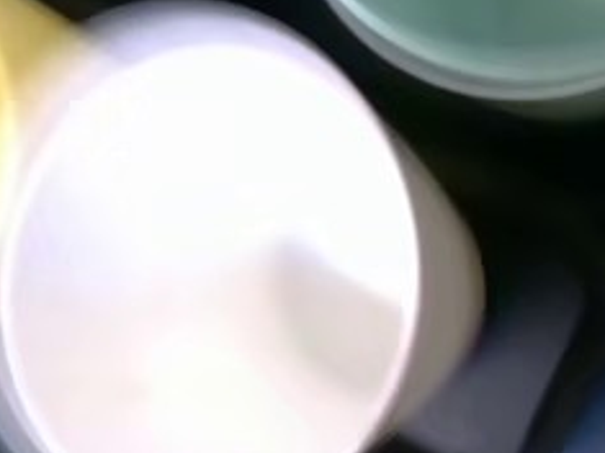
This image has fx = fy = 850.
Can you measure the point at x=346, y=132 to the point at x=539, y=240, in centimeters?
My estimate is 8.1 cm.
How far does the point at x=75, y=284 lie from the point of view of this shot, in centimeters?
Its depth is about 15.2 cm.
Report the depth value at the point at x=472, y=281. Answer in centimeters.
Approximately 20.1 cm.
Can you estimate how far the point at x=472, y=281 is from the point at x=554, y=194, in centimeters?
My estimate is 3.0 cm.
For the point at x=485, y=392 and the point at x=127, y=420, whose distance to the camera is larger?
The farther one is the point at x=485, y=392.
What depth does the camera see the point at x=554, y=194 at, in centimeters?
It's roughly 20.2 cm from the lens.
Looking at this photo, what's the depth of the point at x=539, y=240, in centimeters?
It's 20.3 cm away.
